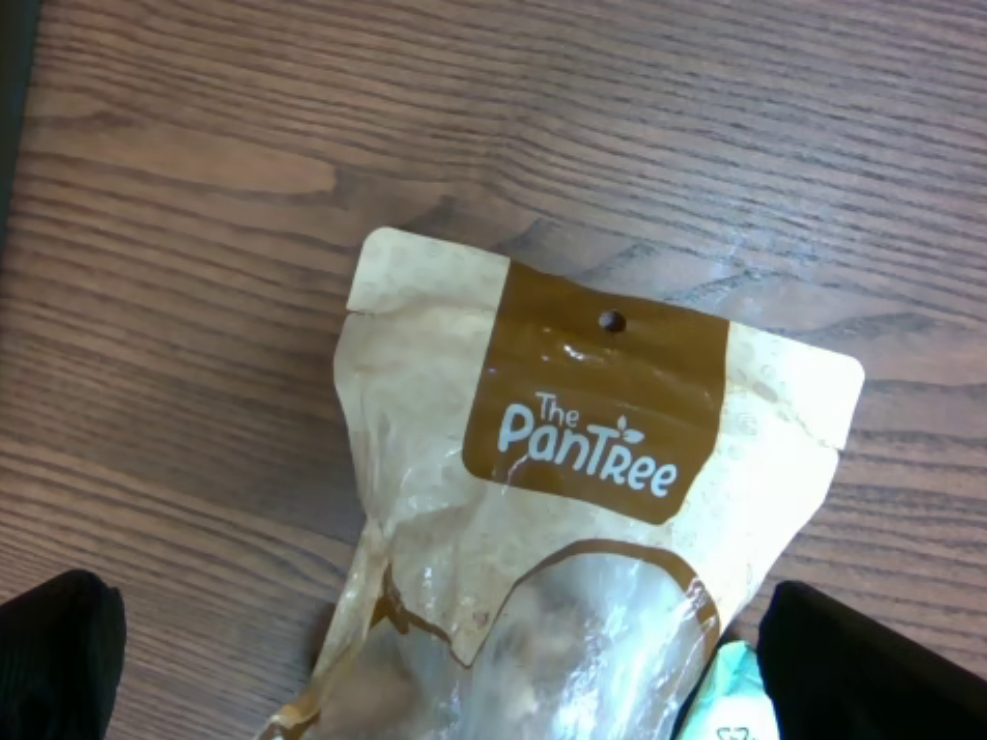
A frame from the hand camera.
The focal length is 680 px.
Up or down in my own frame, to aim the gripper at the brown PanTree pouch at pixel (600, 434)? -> down
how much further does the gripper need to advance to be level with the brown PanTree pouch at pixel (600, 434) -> around 86mm
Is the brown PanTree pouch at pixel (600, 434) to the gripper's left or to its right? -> right
